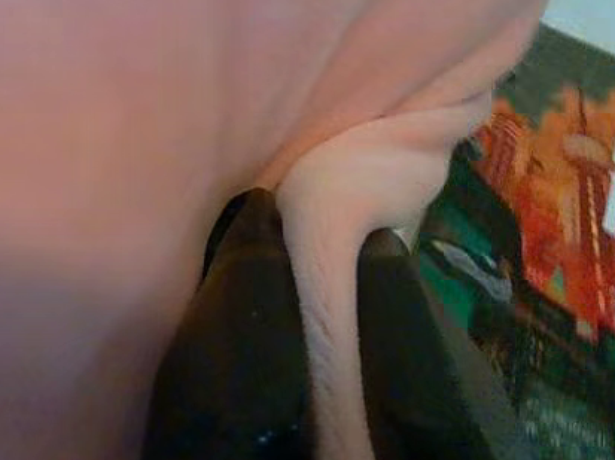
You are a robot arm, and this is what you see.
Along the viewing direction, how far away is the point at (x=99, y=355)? approximately 6.7 cm
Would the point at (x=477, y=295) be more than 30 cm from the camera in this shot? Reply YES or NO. NO
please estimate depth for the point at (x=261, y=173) approximately 8.4 cm
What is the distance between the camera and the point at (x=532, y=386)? approximately 16.9 cm
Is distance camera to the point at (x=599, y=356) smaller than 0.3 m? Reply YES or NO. YES
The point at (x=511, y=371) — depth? approximately 16.8 cm
